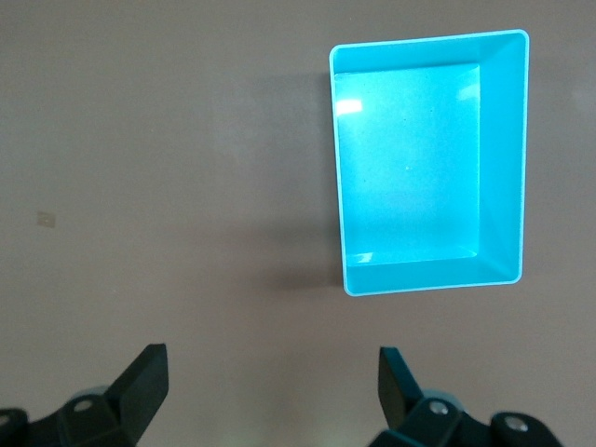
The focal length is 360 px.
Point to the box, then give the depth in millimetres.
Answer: (x=503, y=158), 498 millimeters
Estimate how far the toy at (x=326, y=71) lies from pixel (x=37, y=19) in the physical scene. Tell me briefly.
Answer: No toy in view, so I can't say.
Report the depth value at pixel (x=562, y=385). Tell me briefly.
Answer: Looks like 611 millimeters.
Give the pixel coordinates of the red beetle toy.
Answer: This photo doesn't show any red beetle toy.
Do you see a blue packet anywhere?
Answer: No
